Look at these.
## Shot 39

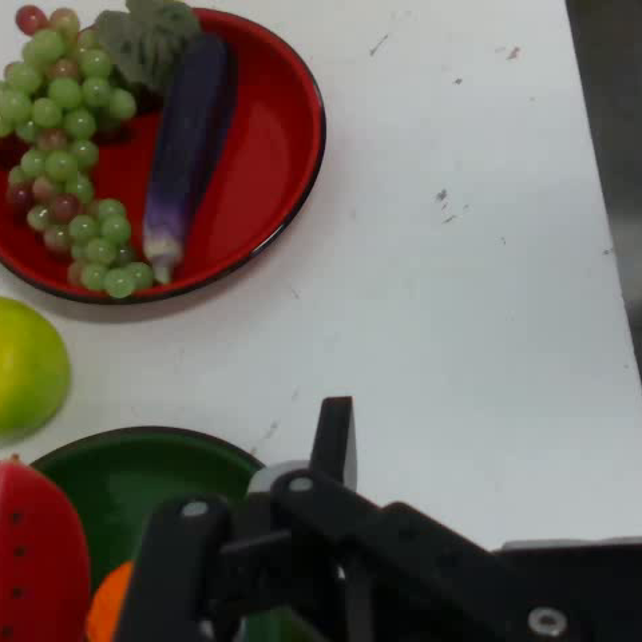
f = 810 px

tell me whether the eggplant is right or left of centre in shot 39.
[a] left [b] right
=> [a]
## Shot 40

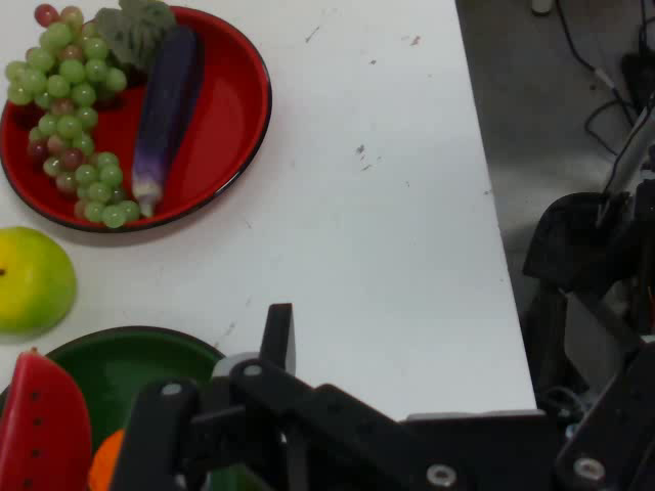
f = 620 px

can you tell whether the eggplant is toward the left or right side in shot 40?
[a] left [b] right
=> [a]
